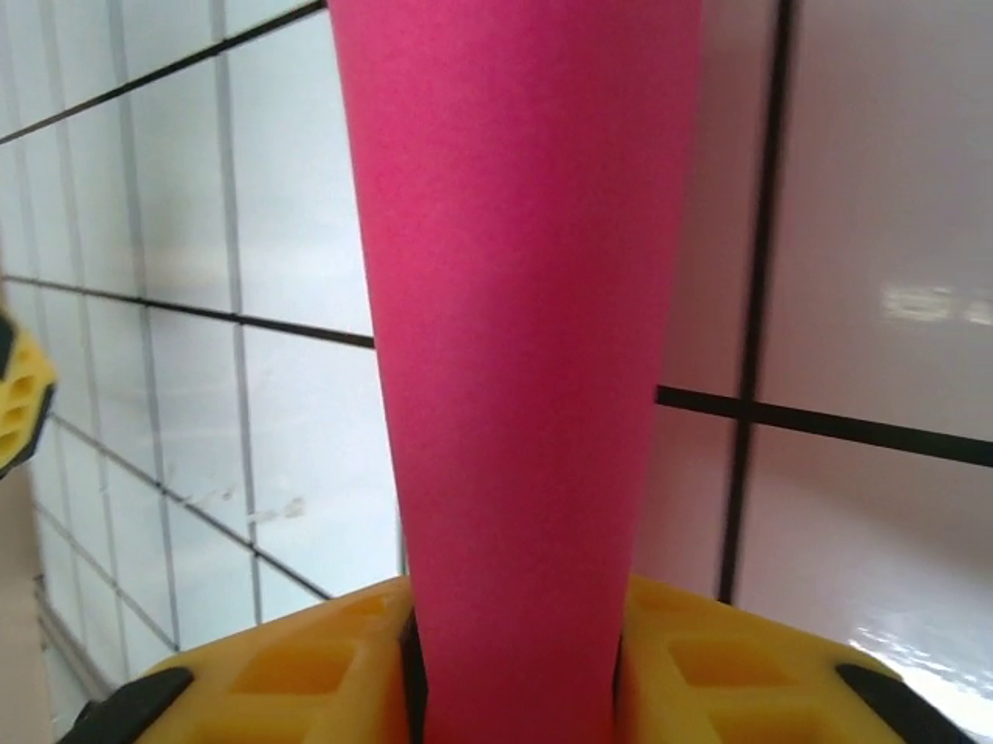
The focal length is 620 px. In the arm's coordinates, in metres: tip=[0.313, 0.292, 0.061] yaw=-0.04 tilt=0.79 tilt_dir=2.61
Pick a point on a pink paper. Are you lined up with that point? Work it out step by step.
Pink paper: pixel (518, 127)
Spot straight below the gripper: (665, 515)
Gap right in the image ≈ 0.028 m, after correcting for the viewing angle (in raw pixels, the point is left of the landing spot)
Gap up in the image ≈ 0.059 m
Image right, in the arm's axes = (cos(yaw), sin(yaw)) = (cos(-0.04), sin(-0.04)) = (0.999, -0.040)
Image up, in the arm's axes = (-sin(yaw), cos(yaw)) = (0.040, 0.999)
Move = gap right × image right + gap up × image up = 0.028 × (0.999, -0.040) + 0.059 × (0.040, 0.999) = (0.030, 0.058) m
Goal = tip + move = (0.313, 0.292) + (0.030, 0.058) = (0.343, 0.350) m
Length of the move = √(0.030² + 0.058²) = 0.065 m
Lined up (within 0.02 m)? 0.065 ≥ 0.02, so no
